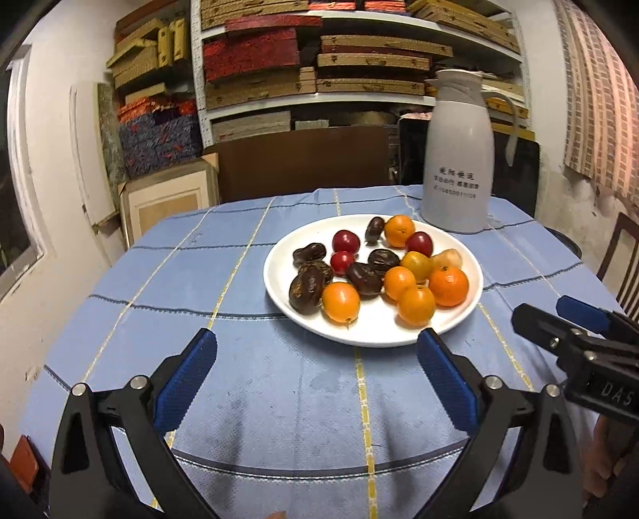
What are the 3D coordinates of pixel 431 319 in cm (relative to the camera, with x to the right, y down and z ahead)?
(11.6, 5.7, 22.2)

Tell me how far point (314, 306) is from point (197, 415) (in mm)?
150

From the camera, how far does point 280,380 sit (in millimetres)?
193

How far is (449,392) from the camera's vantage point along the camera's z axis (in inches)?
2.87

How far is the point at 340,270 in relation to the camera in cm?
28.7

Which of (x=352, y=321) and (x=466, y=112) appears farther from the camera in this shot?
(x=466, y=112)

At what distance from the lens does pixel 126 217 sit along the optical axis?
1.053 m

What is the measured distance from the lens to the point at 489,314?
22.5cm

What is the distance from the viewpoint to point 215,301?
0.944ft

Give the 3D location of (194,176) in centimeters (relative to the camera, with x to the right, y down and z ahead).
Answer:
(-58.4, -41.6, 103.3)

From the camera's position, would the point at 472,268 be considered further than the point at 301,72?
No

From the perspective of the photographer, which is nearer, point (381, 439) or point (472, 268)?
point (381, 439)

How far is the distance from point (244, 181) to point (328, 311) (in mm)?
1036

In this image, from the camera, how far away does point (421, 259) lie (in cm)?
25.9

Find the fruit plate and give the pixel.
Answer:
[280,288]

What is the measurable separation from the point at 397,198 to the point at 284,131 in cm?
74.7

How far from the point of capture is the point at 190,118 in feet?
3.303

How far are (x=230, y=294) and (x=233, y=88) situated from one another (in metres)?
1.068
